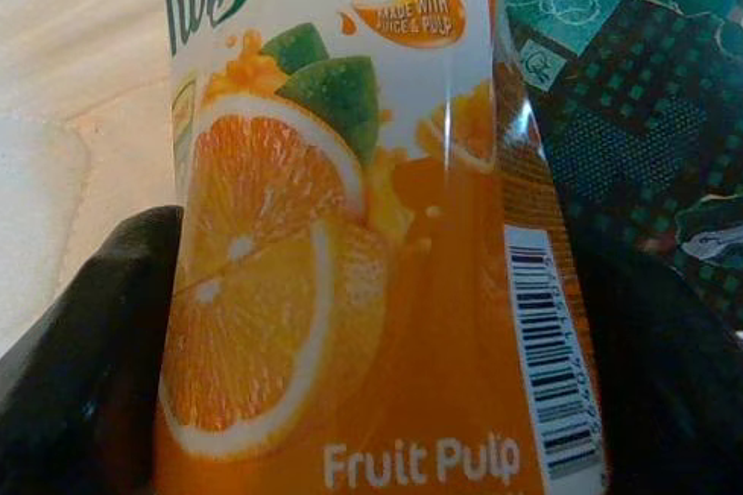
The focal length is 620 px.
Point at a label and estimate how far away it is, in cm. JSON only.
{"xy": [356, 394], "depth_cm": 5.8}
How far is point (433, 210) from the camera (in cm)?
6.1
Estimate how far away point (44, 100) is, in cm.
13.2
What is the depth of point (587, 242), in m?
0.080
